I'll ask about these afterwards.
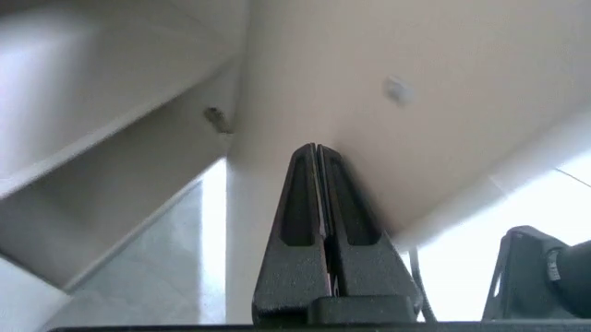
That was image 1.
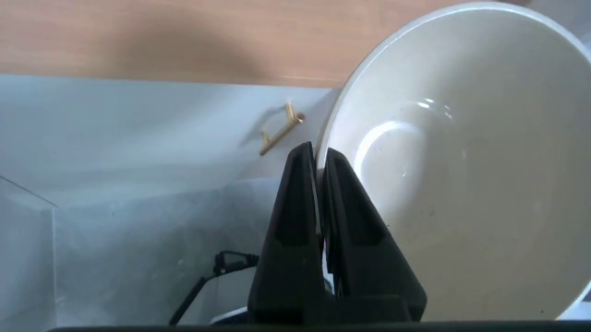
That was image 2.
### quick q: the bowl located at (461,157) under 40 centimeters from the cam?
yes

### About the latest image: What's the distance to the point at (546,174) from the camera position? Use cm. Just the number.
17.7

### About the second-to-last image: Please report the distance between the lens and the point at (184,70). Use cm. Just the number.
42.3

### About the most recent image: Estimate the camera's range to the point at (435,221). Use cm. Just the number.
19.5

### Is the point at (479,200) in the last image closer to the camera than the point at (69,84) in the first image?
yes

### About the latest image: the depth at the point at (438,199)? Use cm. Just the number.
19.7

